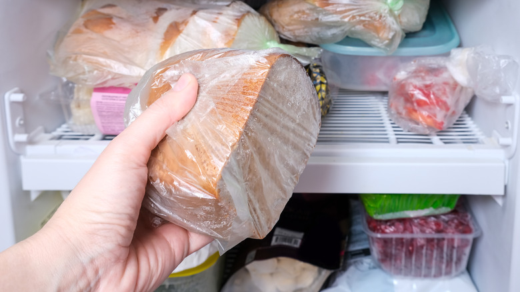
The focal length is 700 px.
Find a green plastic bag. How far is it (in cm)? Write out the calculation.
Position in the image: (407, 205)
Edge pixels: (364, 205), (456, 203)
Size in pixels = √((456 - 364)² + (205 - 203)²) = 92 px
Physical size ≈ 11.8 cm
Distance from the camera = focal length · physical size / size in pixels = 700 · 11.8 / 92 = 89.8 cm
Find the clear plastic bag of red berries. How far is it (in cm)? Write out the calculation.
Position in the image: (448, 87)
Edge pixels: (388, 110), (516, 62)
Size in pixels = √((516 - 388)² + (110 - 62)²) = 137 px
Physical size ≈ 16.6 cm
Distance from the camera = focal length · physical size / size in pixels = 700 · 16.6 / 137 = 84.8 cm
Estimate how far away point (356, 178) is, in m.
0.786
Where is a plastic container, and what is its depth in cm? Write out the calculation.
Position in the image: (423, 243)
Edge pixels: (371, 247), (479, 234)
Size in pixels = √((479 - 371)² + (247 - 234)²) = 109 px
Physical size ≈ 14.3 cm
Distance from the camera = focal length · physical size / size in pixels = 700 · 14.3 / 109 = 91.8 cm
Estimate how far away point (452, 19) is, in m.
0.985
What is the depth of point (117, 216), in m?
0.626
